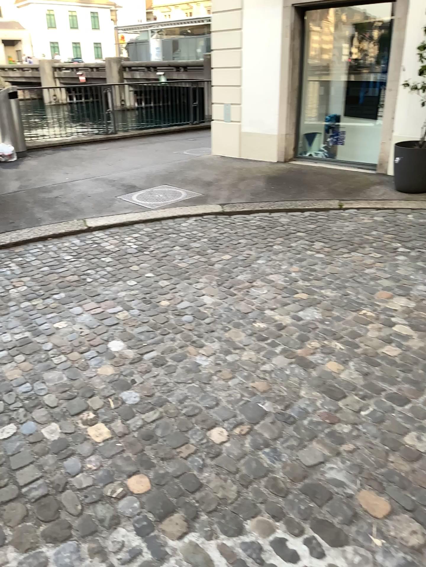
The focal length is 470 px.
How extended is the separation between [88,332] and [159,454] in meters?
1.23

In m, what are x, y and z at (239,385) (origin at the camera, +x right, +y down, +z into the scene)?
(0.13, 0.52, 2.39)

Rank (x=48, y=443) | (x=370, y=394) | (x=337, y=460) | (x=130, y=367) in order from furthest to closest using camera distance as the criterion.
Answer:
(x=130, y=367) > (x=370, y=394) > (x=48, y=443) > (x=337, y=460)

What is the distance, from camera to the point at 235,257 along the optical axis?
4.08m

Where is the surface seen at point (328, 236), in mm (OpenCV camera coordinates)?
(1073, -421, 4438)

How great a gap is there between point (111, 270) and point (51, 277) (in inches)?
19.4

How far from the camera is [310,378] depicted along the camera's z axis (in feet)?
7.90

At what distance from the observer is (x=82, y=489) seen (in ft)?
6.00

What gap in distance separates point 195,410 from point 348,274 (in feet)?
6.19

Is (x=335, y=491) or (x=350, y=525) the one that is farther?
(x=335, y=491)

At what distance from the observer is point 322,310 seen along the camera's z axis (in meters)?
3.10

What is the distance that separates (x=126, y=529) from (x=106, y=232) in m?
3.69

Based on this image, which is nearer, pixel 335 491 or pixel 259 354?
pixel 335 491

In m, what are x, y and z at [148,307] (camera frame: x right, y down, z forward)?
(-0.45, 0.18, 3.27)

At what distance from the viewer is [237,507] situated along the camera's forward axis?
5.61 ft

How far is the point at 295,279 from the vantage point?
11.8ft

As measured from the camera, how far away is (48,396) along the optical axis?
240cm

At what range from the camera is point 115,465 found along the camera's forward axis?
1.94m

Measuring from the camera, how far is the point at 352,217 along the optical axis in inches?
196

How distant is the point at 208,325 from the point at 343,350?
839 millimetres

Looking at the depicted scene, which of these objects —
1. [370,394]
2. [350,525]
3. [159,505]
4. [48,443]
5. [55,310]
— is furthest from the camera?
[55,310]

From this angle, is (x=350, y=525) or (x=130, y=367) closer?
(x=350, y=525)

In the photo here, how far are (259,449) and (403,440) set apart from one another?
0.60 meters
